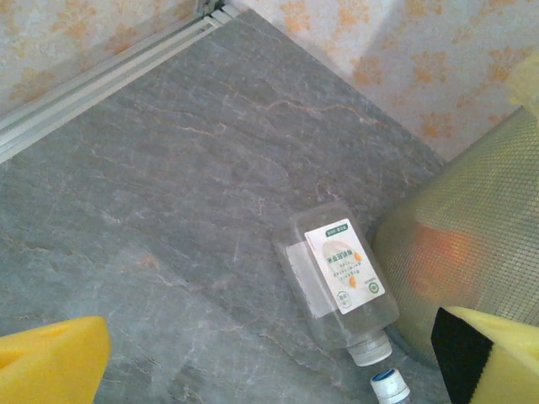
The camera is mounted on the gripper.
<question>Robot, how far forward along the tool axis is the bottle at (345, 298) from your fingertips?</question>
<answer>roughly 18.1 centimetres</answer>
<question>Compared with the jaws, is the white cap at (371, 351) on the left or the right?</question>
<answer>right</answer>
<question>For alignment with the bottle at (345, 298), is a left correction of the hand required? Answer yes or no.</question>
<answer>no</answer>
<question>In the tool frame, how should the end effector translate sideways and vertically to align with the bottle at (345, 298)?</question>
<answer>right: 7.4 centimetres, down: 15.2 centimetres</answer>
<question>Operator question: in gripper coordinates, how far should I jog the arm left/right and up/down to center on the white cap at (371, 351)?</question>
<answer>right: 9.9 centimetres, down: 19.6 centimetres</answer>
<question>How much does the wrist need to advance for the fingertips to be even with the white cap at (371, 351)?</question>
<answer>roughly 15.6 centimetres</answer>
